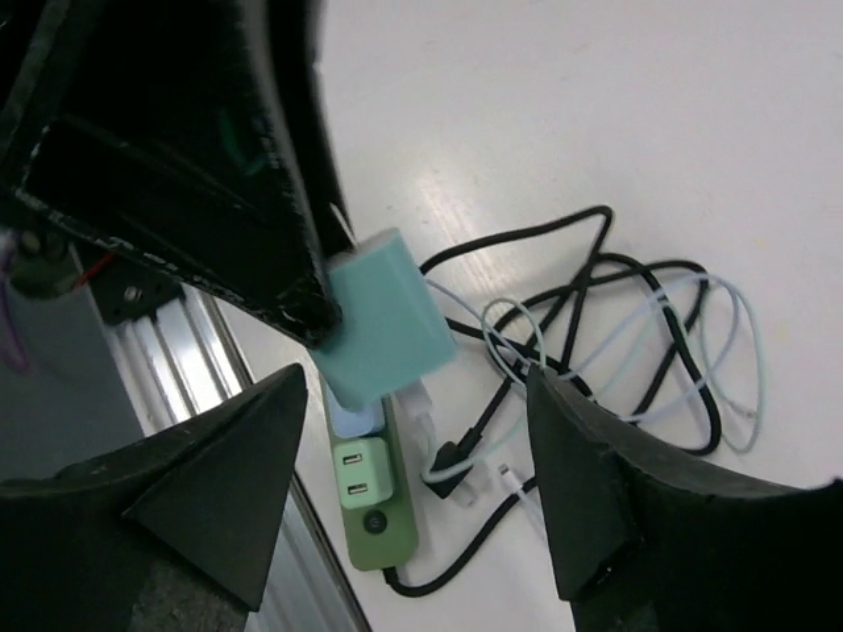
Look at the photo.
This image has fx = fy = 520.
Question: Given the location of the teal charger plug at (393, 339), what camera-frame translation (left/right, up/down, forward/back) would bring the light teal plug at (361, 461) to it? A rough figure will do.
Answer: Right: 3 centimeters / up: 9 centimeters / back: 17 centimeters

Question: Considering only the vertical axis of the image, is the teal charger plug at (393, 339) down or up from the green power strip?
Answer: Up

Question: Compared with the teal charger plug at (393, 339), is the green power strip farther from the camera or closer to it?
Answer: Farther

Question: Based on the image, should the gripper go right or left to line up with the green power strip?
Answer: Left

